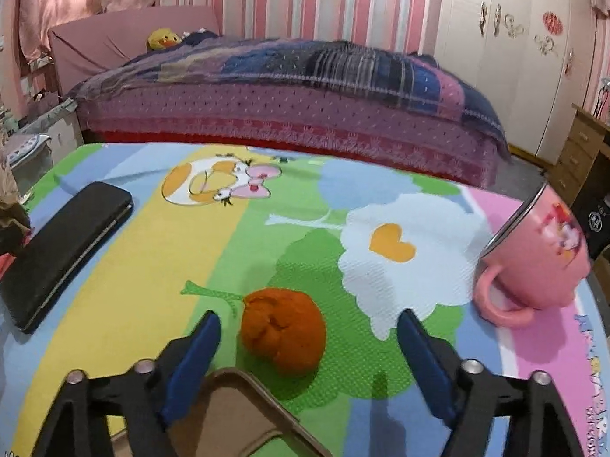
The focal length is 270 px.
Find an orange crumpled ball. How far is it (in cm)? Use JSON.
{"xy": [282, 334], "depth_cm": 11.4}
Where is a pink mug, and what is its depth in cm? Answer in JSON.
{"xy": [534, 258], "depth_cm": 12.0}
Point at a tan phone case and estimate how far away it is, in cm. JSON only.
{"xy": [254, 446], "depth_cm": 9.2}
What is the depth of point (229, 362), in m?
0.122
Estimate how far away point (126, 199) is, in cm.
18.9
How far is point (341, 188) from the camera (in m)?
0.224
